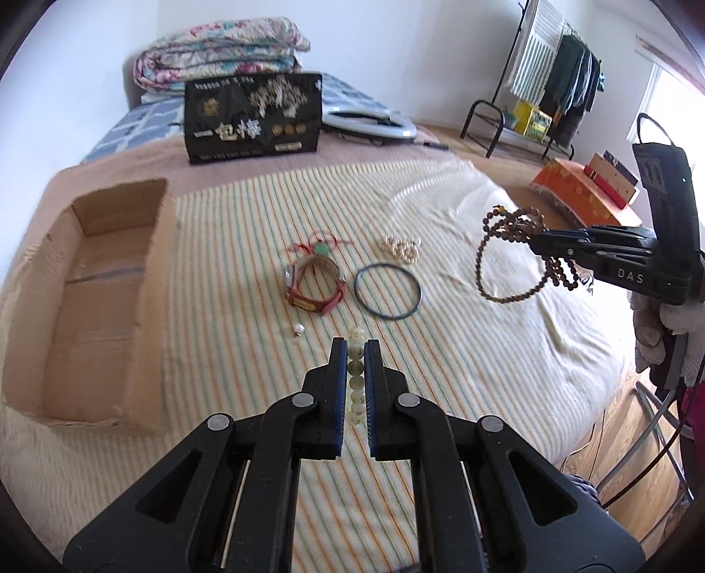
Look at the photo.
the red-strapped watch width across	5.6 centimeters.
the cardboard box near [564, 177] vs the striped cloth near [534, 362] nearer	The striped cloth.
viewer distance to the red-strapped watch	24.9 centimeters.
